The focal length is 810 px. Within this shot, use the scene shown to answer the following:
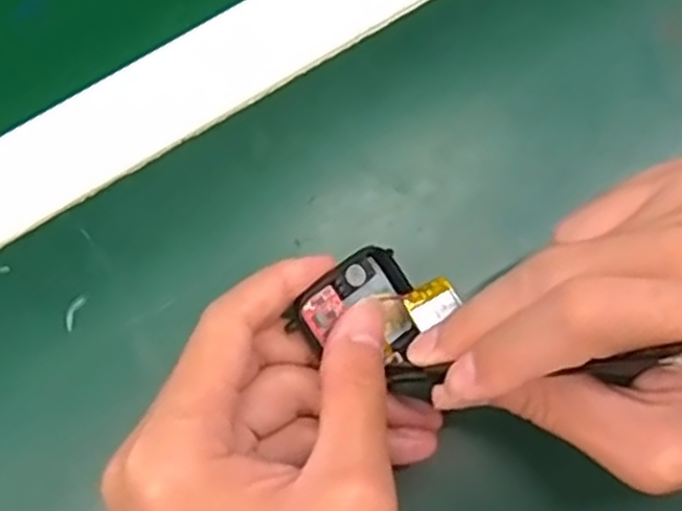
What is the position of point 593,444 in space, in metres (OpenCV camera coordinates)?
(0.073, 0.054, 0.239)

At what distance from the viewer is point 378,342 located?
0.264 metres

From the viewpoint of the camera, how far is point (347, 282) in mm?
280

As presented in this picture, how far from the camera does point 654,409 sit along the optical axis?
0.748 feet

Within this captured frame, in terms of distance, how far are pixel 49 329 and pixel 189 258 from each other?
2.27 inches

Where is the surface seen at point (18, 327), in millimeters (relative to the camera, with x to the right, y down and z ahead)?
(-121, 27, 302)

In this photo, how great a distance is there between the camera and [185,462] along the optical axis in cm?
21.9

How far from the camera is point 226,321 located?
24.3cm

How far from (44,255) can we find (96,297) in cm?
2.7

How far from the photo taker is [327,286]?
277mm

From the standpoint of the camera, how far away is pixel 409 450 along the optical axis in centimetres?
27.1

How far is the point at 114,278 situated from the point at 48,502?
3.23 inches

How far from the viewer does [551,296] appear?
203 mm

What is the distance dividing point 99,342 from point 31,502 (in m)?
0.059

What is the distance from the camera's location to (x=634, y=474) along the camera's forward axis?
0.769 feet

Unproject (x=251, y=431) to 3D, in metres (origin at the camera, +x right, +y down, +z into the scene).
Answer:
(-0.029, 0.057, 0.266)

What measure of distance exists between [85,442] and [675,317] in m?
0.204
